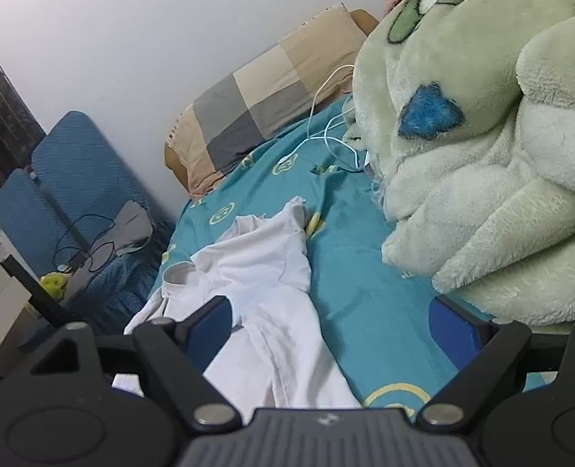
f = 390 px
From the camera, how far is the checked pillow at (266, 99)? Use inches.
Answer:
about 42.5 inches
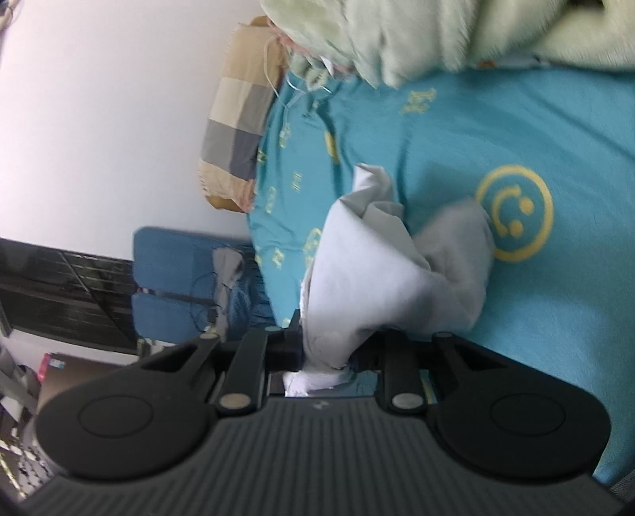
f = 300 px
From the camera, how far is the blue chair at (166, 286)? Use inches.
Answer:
about 54.7 inches
